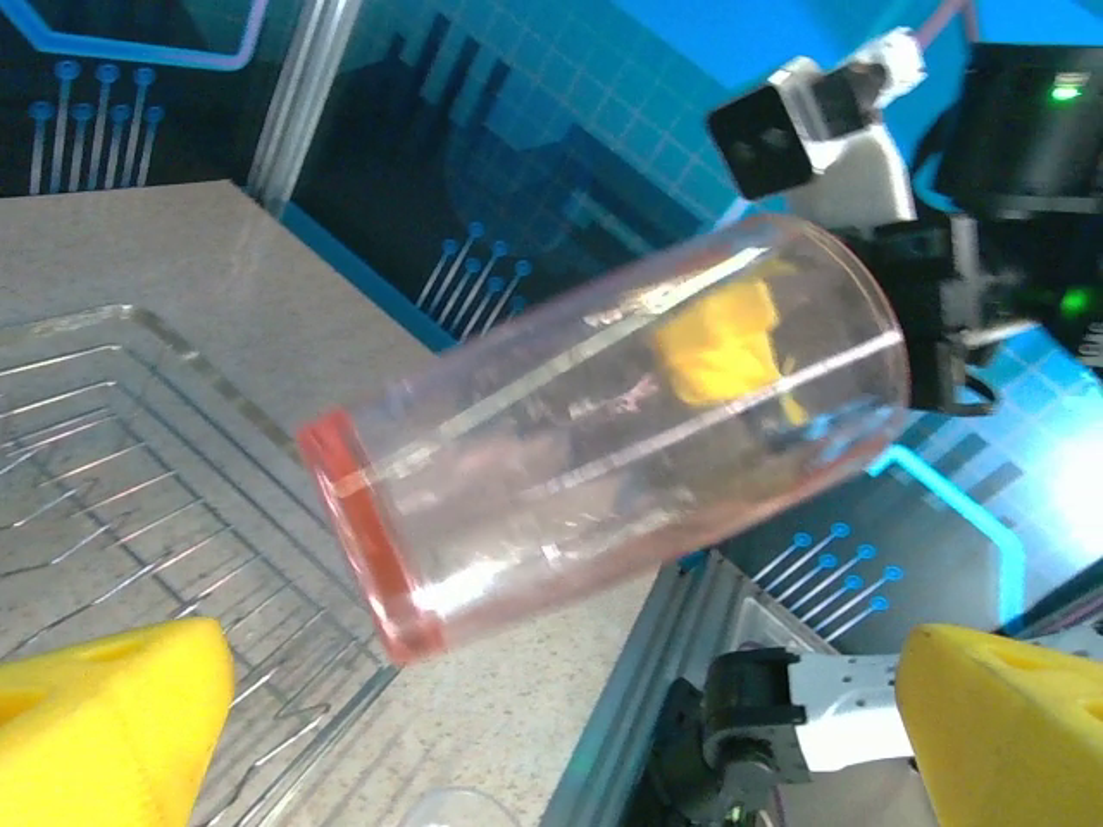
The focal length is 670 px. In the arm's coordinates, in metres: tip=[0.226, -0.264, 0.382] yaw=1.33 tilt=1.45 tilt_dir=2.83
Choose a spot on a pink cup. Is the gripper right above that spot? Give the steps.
Pink cup: pixel (604, 433)
Going straight down, the gripper lands: below the image
Gap right in the image ≈ 0.011 m
Gap up in the image ≈ 0.063 m
Image right, in the arm's axes = (cos(yaw), sin(yaw)) = (cos(1.33), sin(1.33)) = (0.238, 0.971)
Image up, in the arm's axes = (-sin(yaw), cos(yaw)) = (-0.971, 0.238)
Move = gap right × image right + gap up × image up = 0.011 × (0.238, 0.971) + 0.063 × (-0.971, 0.238) = (-0.059, 0.026) m
Target = tip + move = (0.226, -0.264) + (-0.059, 0.026) = (0.167, -0.238) m
Length of the move = √((-0.059)² + 0.026²) = 0.064 m
Lined up (within 0.02 m)? 0.064 ≥ 0.02, so no
